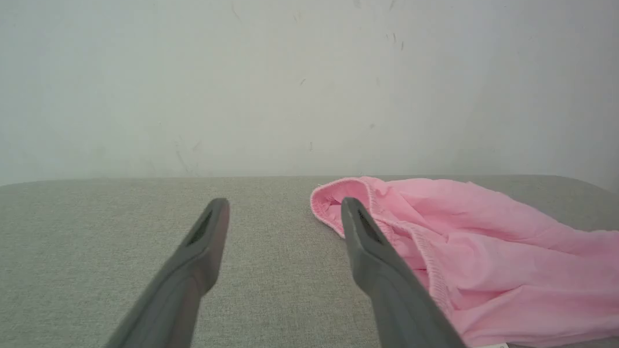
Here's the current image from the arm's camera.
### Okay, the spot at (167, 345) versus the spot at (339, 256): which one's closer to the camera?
Closer: the spot at (167, 345)

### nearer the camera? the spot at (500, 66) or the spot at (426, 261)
The spot at (426, 261), I think.

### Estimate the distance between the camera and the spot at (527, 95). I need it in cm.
It's 62.7 cm away.

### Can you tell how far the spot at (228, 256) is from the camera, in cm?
Looks like 27.0 cm.

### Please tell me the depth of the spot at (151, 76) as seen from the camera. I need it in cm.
48.2 cm or so.

